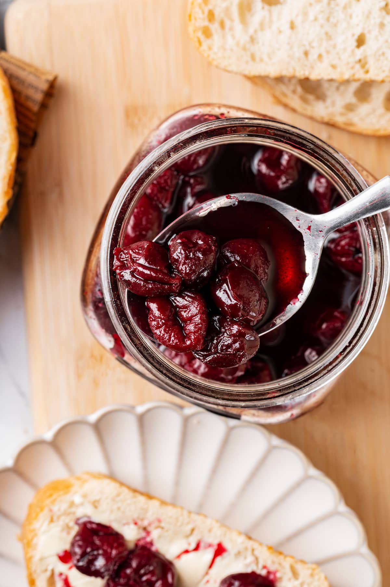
Input: If you measured straight from the spot at pixel <374, 16> to the glass jar @ <114, 294> with a ruler, what would you get? Use a full sentence.
Output: Going straight from the spot at pixel <374, 16> to the glass jar @ <114, 294> covers 14.0 cm.
Input: Is the glass jar @ <114, 294> nearer the camera than the spot at pixel <1, 361> is? Write 1 for yes and 0 for no.
Output: 1
Input: What's the range from the camera to the spot at pixel <374, 16>? Use a full sentence.
Output: In camera coordinates, the spot at pixel <374, 16> has a depth of 29.1 cm.
Input: How far from the camera would you say the spot at pixel <254, 51> is? Use a full sentence.
Output: The range from the camera to the spot at pixel <254, 51> is 30.0 cm.
Input: Report the depth value at the spot at pixel <39, 238>. Use a full sentence.
Output: The spot at pixel <39, 238> has a depth from the camera of 32.3 cm.
Input: How long would a straight line from the spot at pixel <1, 361> to the spot at pixel <254, 51> be? Use a full sentence.
Output: As the crow flies, the spot at pixel <1, 361> to the spot at pixel <254, 51> is 16.1 cm.
